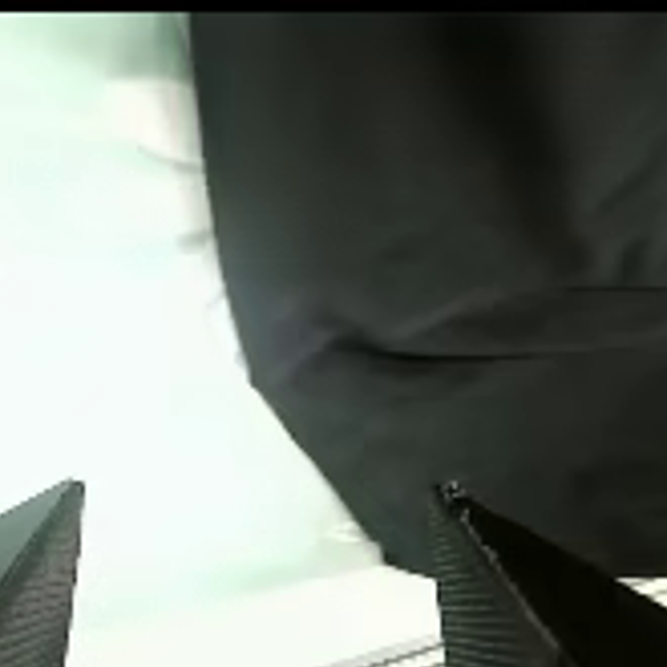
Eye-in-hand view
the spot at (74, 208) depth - 18.1 centimetres
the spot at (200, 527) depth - 25.9 centimetres
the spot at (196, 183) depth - 19.4 centimetres
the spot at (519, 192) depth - 25.0 centimetres
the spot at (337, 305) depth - 23.4 centimetres
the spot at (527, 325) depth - 28.6 centimetres
